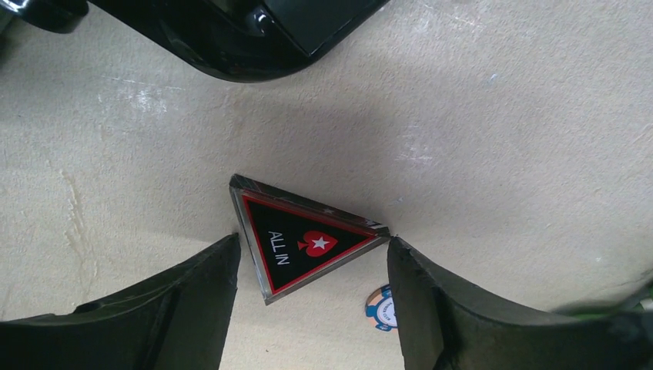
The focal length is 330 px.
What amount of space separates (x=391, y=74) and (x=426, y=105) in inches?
0.71

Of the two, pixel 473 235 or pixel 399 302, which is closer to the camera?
pixel 399 302

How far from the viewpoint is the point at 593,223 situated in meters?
0.154

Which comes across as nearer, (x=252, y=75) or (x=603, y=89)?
(x=252, y=75)

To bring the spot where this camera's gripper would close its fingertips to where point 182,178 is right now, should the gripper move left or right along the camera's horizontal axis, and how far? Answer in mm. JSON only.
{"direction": "left", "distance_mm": 51}

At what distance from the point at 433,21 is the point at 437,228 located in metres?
0.086

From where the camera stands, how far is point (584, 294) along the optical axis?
183 millimetres

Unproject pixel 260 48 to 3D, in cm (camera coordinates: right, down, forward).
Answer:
(-1.9, -3.6, 8.6)

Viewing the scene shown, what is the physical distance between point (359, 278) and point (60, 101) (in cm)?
14.2

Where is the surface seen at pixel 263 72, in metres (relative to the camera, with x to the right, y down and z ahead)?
(-0.019, -0.033, 0.093)

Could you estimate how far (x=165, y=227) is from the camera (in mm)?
143

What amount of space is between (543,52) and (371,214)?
0.086 metres

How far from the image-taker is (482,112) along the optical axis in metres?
0.121

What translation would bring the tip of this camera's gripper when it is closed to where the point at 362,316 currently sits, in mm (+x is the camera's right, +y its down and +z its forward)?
(25, 47, 35)

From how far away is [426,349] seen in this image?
89 millimetres

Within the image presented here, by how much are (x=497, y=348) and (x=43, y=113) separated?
0.150 metres

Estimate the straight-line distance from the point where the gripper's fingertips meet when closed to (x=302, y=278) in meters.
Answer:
0.019

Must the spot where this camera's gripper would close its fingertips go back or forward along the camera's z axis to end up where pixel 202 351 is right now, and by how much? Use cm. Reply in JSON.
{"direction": "back", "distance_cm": 4.7}

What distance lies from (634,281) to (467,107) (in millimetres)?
153

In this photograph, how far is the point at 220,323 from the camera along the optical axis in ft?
0.387

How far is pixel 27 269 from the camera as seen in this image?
153 mm

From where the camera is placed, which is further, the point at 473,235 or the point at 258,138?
the point at 473,235

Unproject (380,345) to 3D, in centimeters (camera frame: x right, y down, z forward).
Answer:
(2.9, 9.6, 20.0)

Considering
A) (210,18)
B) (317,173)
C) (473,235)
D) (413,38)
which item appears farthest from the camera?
(473,235)

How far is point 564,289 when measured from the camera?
0.179 metres

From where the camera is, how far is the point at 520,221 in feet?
0.496

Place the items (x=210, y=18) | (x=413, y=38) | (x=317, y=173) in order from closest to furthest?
(x=210, y=18) < (x=413, y=38) < (x=317, y=173)
